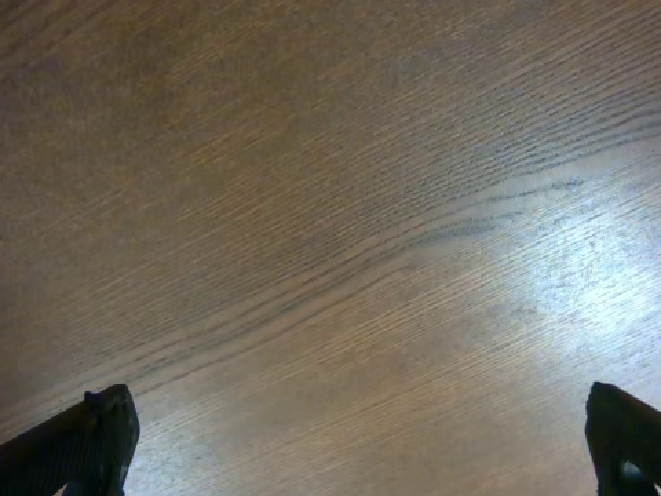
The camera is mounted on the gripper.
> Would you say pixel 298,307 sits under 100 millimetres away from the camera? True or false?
False
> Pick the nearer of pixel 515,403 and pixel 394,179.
Pixel 394,179
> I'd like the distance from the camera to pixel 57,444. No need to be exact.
73 millimetres
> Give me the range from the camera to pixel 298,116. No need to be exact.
209 millimetres
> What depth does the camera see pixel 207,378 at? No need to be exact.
261 millimetres
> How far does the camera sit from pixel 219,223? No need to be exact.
227 millimetres
